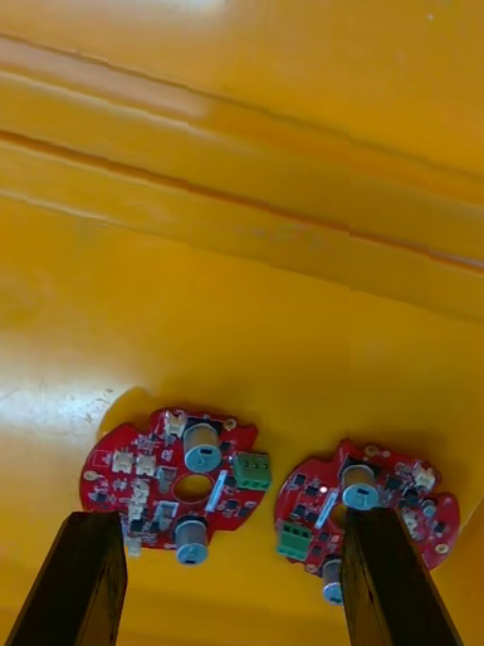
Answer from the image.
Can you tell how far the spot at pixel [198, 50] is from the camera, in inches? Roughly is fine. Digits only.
7
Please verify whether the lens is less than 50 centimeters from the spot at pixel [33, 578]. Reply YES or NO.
YES.
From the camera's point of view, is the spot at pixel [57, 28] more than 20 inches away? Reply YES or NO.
NO.
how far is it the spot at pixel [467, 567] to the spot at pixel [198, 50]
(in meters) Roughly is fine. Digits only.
0.28
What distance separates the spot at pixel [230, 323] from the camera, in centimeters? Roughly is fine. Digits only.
22
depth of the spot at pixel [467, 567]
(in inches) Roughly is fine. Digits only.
11
